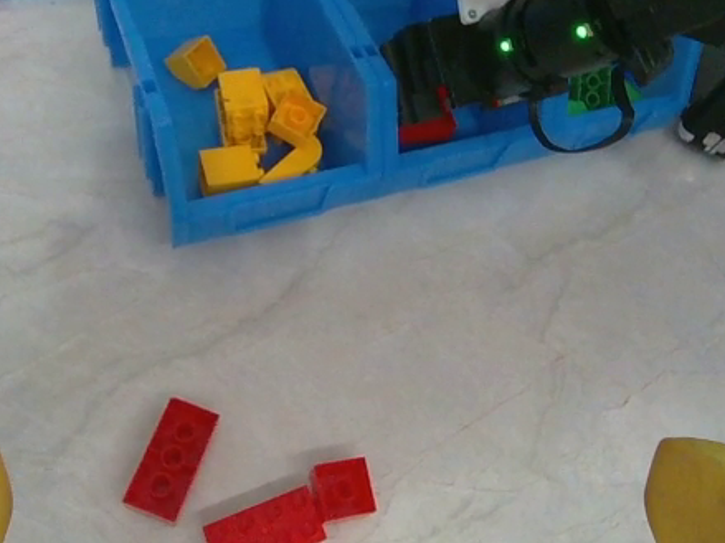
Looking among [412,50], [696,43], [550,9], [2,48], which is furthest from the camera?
[696,43]

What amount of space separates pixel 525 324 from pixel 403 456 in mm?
142

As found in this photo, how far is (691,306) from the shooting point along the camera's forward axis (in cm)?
53.9

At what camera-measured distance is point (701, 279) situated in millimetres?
554

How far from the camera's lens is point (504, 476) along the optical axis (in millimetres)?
436

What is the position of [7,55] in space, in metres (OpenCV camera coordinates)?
(-0.294, -0.179, 0.507)

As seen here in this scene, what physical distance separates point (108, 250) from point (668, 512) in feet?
1.374

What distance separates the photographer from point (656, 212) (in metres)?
0.582

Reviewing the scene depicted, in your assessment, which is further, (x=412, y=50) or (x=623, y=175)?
(x=623, y=175)

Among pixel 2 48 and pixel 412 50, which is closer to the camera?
pixel 412 50

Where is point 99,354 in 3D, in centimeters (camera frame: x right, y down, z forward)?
(-16.9, 5.3, 41.0)

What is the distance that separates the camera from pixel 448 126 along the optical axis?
539 mm

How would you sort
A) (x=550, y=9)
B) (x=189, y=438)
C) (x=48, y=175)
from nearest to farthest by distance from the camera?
(x=550, y=9), (x=189, y=438), (x=48, y=175)

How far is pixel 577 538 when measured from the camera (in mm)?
427

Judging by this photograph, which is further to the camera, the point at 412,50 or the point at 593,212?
the point at 593,212

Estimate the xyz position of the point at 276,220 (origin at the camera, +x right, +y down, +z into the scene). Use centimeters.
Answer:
(-6.2, -3.7, 46.3)

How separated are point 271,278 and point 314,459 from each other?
130 millimetres

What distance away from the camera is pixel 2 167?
18.01 inches

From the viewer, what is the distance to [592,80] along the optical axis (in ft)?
1.941

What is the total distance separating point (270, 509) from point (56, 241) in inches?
9.19

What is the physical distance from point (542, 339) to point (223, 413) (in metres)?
0.238

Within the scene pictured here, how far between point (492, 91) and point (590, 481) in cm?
26.5

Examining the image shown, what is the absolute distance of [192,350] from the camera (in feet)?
1.397
